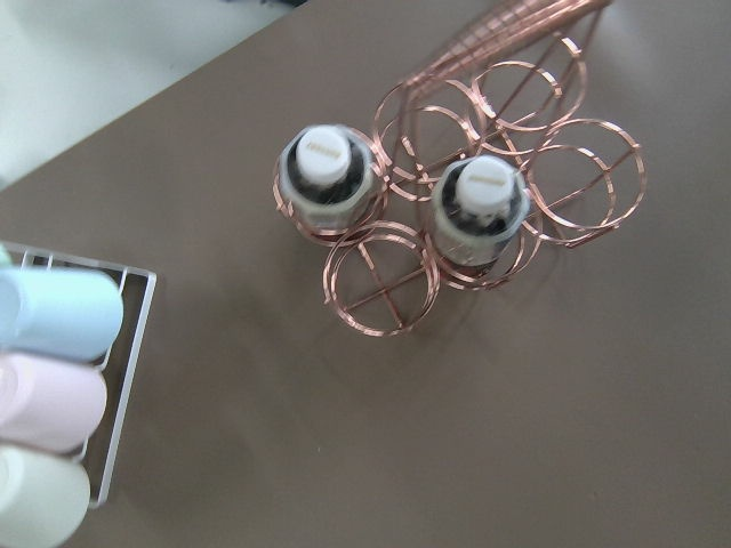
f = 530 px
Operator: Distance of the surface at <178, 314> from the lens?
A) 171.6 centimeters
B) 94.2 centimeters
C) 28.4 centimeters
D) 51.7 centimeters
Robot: D) 51.7 centimeters
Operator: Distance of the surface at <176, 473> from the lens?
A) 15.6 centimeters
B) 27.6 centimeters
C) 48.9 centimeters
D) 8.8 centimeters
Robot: C) 48.9 centimeters
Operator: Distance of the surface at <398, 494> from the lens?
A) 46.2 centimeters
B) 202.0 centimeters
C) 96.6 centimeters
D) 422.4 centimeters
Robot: A) 46.2 centimeters
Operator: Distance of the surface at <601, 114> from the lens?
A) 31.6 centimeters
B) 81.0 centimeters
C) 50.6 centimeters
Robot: C) 50.6 centimeters
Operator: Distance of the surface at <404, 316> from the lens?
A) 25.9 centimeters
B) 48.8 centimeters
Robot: B) 48.8 centimeters
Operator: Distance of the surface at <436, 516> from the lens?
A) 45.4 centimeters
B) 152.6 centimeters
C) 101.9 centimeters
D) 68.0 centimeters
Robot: A) 45.4 centimeters
